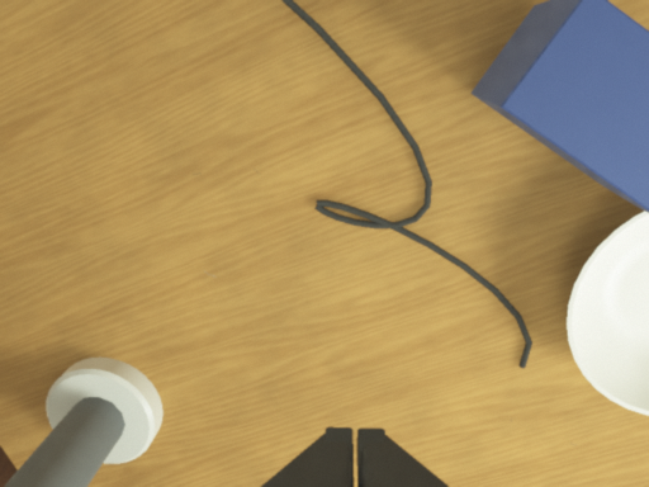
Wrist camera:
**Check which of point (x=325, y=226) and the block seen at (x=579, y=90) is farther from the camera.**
Point (x=325, y=226)

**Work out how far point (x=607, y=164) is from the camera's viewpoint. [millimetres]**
256 millimetres

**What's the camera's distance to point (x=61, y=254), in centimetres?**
40.9 centimetres

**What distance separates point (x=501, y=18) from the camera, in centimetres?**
32.6 centimetres

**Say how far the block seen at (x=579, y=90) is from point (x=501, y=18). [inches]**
4.1 inches

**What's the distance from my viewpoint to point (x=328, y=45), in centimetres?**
33.7 centimetres

